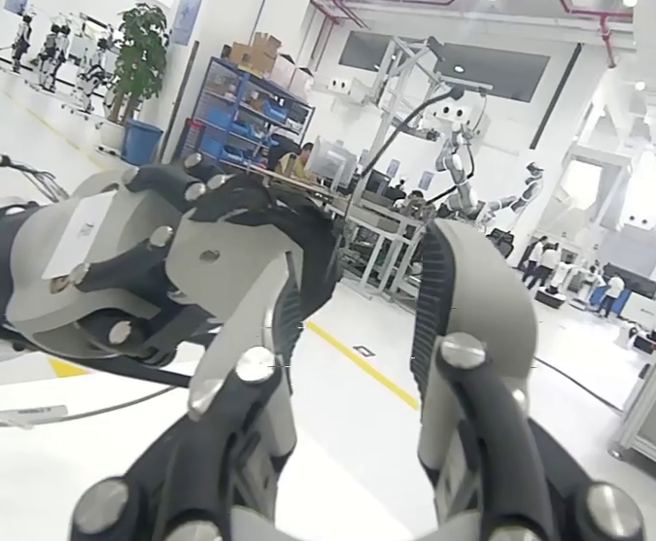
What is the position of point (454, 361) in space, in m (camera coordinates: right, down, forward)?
(0.025, 0.017, 0.083)

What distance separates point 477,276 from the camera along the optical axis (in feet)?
0.323

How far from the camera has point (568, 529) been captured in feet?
0.205

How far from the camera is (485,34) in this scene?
6660 millimetres

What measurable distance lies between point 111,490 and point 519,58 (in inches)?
311.32

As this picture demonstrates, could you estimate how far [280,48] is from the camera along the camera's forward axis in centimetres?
496.1

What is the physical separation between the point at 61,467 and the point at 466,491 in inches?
18.74

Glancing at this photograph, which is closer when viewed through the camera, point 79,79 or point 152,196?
point 152,196

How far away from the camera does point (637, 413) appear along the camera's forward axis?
269.9cm

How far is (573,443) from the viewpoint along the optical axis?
2649 millimetres

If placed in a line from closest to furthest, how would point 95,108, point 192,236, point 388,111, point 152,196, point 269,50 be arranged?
point 192,236 → point 152,196 → point 388,111 → point 269,50 → point 95,108

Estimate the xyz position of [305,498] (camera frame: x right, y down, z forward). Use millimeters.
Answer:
(-23, 264, 516)

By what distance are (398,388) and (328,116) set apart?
16.964 ft

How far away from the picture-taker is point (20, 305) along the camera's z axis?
168mm

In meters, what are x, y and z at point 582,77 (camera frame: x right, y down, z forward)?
(3.766, -2.855, 5.963)

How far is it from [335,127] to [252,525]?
6855 millimetres

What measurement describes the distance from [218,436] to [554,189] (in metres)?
7.177

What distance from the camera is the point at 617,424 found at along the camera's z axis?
3233 millimetres

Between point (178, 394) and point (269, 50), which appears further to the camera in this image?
point (269, 50)

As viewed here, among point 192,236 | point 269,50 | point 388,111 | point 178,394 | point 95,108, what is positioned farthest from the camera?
point 95,108

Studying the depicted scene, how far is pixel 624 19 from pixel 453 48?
2662 mm

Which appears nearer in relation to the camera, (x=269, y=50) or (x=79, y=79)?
(x=269, y=50)

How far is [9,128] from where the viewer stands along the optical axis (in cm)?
426.8
